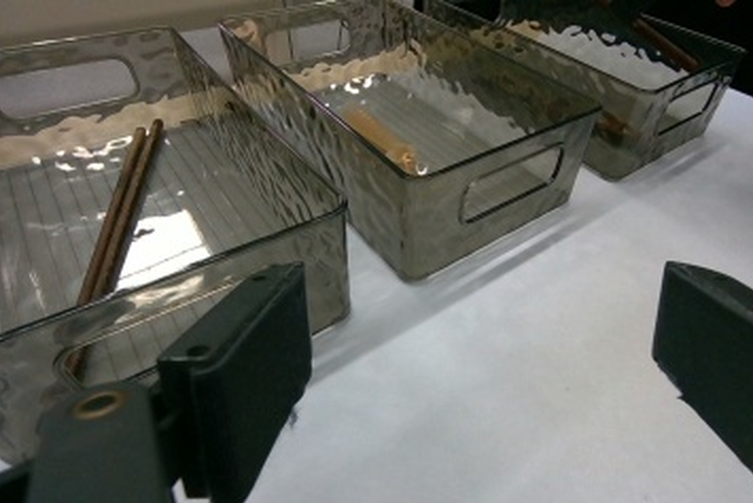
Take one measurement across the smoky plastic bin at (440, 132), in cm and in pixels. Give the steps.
Physical size ≈ 26.9 cm
Edge pixels: (229, 54), (544, 212)
Apparent size = √((544 - 229)² + (212 - 54)²) = 352 px
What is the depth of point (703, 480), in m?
0.202
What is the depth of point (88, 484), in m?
0.047
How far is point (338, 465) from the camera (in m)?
0.196
